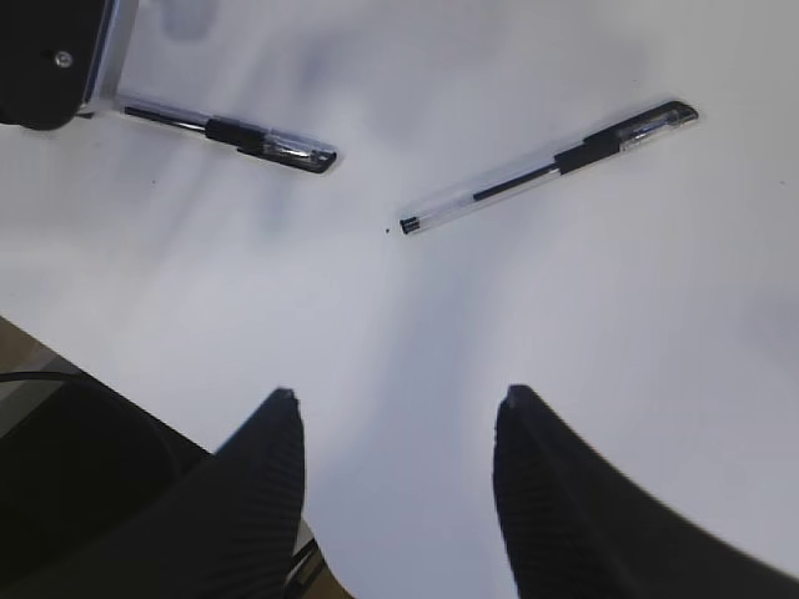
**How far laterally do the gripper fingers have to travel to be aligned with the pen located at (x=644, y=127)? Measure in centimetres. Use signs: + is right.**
12.4

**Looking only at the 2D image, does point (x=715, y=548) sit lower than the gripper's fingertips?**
yep

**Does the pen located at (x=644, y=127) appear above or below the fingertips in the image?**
above

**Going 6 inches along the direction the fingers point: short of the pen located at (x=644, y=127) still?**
yep

